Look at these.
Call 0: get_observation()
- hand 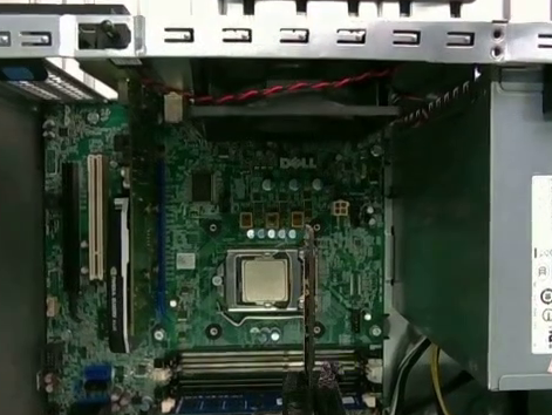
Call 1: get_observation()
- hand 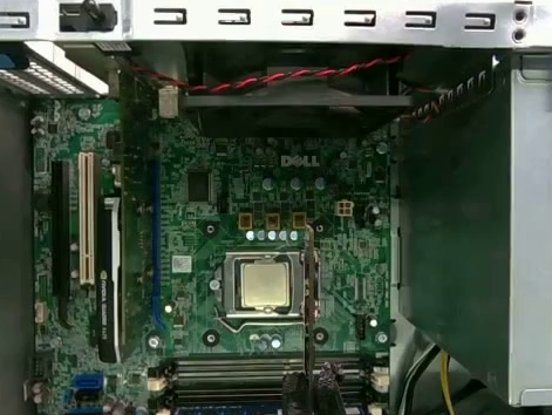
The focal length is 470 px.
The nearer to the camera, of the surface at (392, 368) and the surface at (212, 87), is the surface at (212, 87).
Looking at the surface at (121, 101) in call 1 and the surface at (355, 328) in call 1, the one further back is the surface at (355, 328) in call 1.
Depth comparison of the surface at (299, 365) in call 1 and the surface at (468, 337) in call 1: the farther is the surface at (299, 365) in call 1.
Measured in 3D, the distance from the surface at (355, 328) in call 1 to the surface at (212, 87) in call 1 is 0.211 meters.
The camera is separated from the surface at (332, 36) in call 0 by 0.179 meters.
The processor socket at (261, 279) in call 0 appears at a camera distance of 0.332 meters.
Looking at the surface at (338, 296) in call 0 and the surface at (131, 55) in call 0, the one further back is the surface at (338, 296) in call 0.
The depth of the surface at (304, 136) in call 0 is 0.298 meters.
